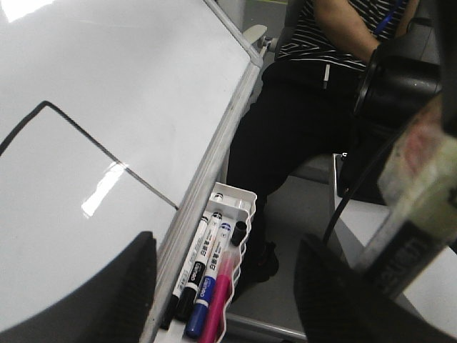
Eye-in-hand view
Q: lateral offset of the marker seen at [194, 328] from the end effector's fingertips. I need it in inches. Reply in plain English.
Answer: Something like 1.3 inches to the left.
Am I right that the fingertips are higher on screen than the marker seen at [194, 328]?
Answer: Yes.
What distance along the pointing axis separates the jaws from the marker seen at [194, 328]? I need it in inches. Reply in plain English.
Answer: 7.3 inches or so.
